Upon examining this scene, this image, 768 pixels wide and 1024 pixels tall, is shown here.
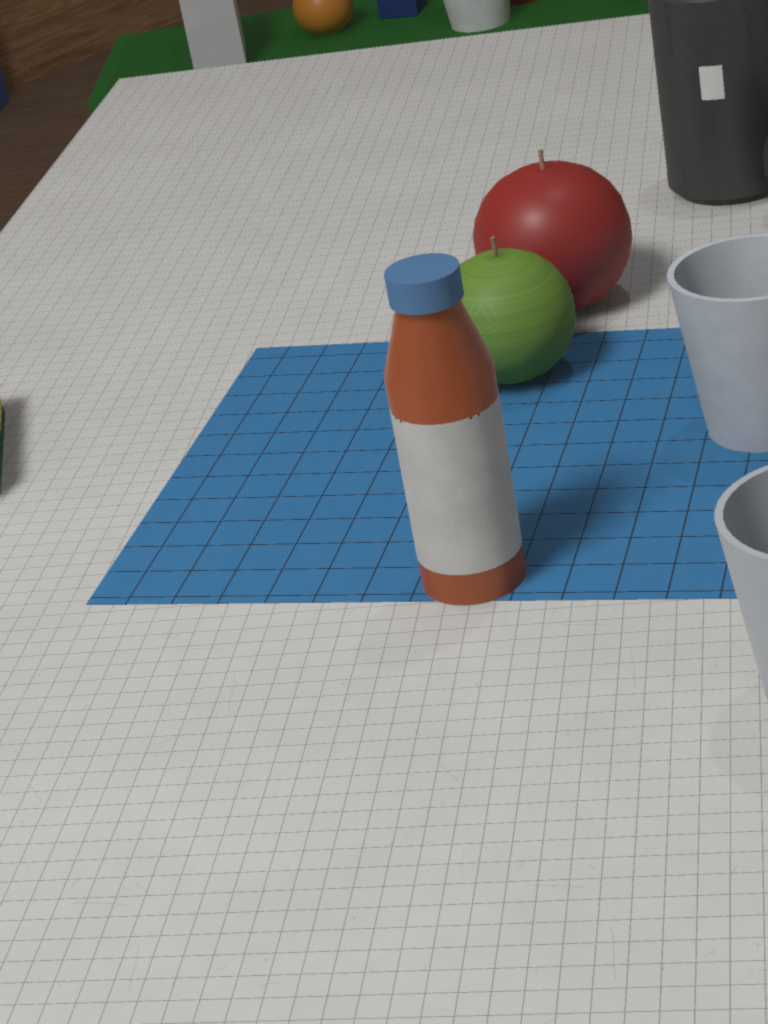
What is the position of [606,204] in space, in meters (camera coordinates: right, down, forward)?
(0.114, -0.158, 1.076)

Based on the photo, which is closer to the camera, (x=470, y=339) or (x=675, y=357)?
(x=470, y=339)

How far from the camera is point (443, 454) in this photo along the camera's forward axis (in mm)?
837

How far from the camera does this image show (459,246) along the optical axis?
1220mm

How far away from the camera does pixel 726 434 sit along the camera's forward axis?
0.947 metres

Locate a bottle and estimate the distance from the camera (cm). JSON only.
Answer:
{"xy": [450, 437], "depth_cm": 83.3}

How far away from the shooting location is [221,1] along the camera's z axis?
2152 millimetres

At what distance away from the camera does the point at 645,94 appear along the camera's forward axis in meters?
1.399

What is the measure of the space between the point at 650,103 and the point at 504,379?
424 millimetres

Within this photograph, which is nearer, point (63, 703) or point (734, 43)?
point (63, 703)

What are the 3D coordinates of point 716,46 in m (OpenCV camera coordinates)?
(0.183, -0.256, 1.154)

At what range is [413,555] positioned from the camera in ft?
3.003

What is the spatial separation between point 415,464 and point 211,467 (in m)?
0.202

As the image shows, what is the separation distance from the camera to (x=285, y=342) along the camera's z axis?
1141mm

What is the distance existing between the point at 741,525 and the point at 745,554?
43 mm

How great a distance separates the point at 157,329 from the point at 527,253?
0.834 feet

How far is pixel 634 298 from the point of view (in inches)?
43.88

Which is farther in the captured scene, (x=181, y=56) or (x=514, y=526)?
(x=181, y=56)
